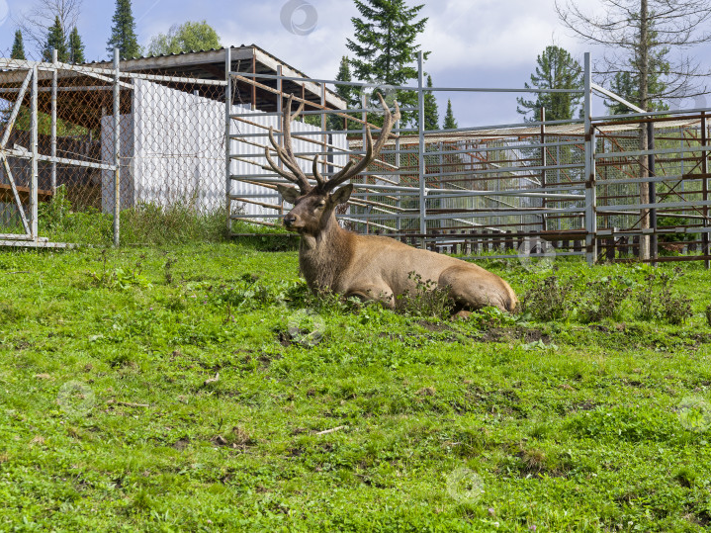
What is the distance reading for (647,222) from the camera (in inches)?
637

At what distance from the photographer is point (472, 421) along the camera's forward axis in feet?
17.6

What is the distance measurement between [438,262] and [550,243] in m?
7.04

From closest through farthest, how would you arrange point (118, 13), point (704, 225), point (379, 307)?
point (379, 307) → point (704, 225) → point (118, 13)

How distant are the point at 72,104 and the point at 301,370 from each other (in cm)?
1465

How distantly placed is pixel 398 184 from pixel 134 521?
1497 centimetres

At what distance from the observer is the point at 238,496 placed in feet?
13.7

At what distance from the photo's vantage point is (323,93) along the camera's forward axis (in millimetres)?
20869

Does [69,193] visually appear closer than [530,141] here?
Yes

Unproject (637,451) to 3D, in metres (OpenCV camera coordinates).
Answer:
(1.82, 1.20, 4.82)

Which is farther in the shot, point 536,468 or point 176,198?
point 176,198

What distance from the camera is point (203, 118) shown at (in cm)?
1835

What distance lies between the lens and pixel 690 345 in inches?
304

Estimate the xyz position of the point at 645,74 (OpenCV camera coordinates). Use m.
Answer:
(6.88, -4.55, 17.70)

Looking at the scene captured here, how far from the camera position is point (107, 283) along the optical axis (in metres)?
8.94

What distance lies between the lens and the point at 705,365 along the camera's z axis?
6.77 meters

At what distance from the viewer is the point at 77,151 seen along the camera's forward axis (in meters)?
19.0

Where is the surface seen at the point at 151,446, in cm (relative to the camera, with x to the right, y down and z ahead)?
(-130, 115, 478)

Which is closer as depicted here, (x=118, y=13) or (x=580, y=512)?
(x=580, y=512)

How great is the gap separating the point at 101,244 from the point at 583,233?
8453 millimetres

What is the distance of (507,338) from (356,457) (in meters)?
3.38

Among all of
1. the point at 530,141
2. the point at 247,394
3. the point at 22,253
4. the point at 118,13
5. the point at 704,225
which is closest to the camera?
the point at 247,394

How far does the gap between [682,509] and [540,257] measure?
10.2 metres
